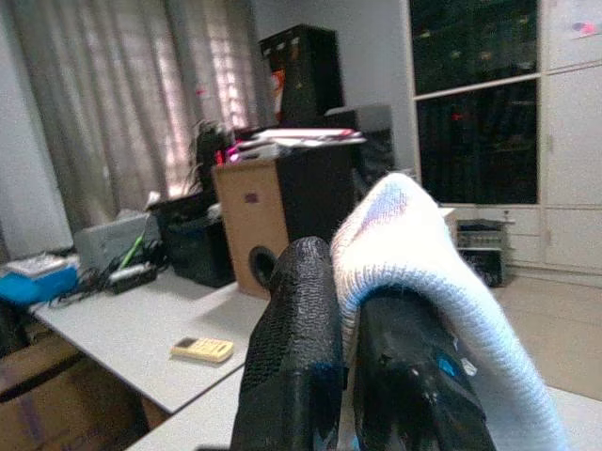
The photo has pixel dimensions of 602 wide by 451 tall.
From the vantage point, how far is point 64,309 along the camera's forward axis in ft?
3.624

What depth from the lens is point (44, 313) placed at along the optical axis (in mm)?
1106

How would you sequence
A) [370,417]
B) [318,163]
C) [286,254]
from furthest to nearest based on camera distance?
[318,163] → [286,254] → [370,417]

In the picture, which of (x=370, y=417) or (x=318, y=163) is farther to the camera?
(x=318, y=163)

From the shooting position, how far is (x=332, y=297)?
68 mm

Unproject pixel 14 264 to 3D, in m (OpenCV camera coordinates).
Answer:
(-0.990, 0.132, 1.304)

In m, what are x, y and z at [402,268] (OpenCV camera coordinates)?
(0.017, 0.007, 0.067)

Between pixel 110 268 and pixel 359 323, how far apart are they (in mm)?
1411

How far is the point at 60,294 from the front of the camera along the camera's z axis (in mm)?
1228

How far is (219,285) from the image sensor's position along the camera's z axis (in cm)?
107.6

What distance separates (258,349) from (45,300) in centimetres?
141.3

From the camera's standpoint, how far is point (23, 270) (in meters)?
1.238

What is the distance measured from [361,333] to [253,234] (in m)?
0.855

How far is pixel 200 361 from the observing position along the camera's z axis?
740mm

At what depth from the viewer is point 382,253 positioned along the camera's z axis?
71mm

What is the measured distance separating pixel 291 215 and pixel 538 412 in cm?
75.9

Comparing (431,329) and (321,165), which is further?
(321,165)

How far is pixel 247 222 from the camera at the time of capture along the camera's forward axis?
907 mm

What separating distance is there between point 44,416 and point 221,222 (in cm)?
70.0

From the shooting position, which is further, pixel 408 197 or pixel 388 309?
pixel 408 197

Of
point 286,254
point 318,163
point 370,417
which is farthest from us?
point 318,163

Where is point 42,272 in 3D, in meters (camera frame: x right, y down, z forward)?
(-0.827, 0.149, 1.206)

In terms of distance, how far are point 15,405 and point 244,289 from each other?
2.120ft
